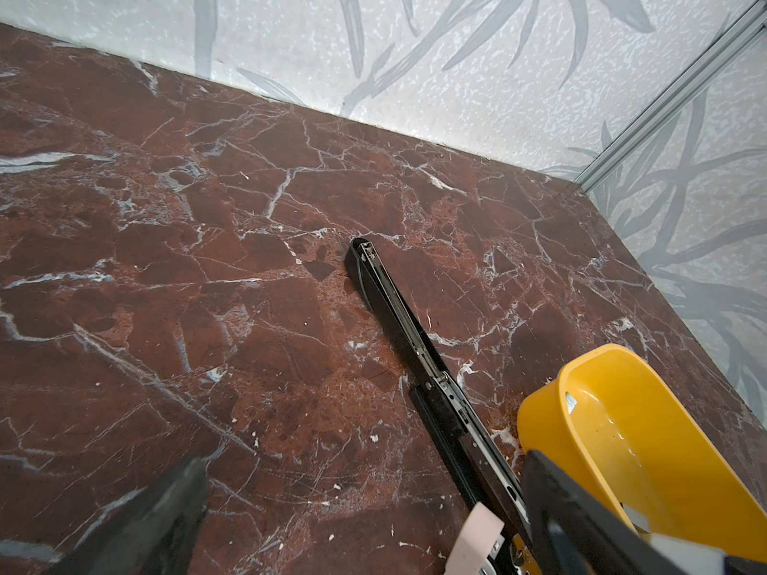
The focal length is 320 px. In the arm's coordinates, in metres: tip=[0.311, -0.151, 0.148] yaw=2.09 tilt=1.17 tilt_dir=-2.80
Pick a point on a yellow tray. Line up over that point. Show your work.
Yellow tray: pixel (631, 446)
Spot straight below the gripper: (272, 520)
Error right in the image: about 0.358 m
Error up in the image: about 0.066 m
Image right, in the arm's axes = (cos(yaw), sin(yaw)) = (cos(2.09), sin(2.09)) = (-0.496, 0.868)
Image up, in the arm's axes = (-sin(yaw), cos(yaw)) = (-0.868, -0.496)
Move = error right * image right + error up * image up = 0.358 * (-0.496, 0.868) + 0.066 * (-0.868, -0.496) = (-0.235, 0.278) m
New position = tip + move = (0.311, -0.151) + (-0.235, 0.278) = (0.076, 0.127) m
Distance to move = sqrt((-0.235)^2 + 0.278^2) = 0.364 m
Already lined up (within 0.02 m)? 0.364 >= 0.02, so no
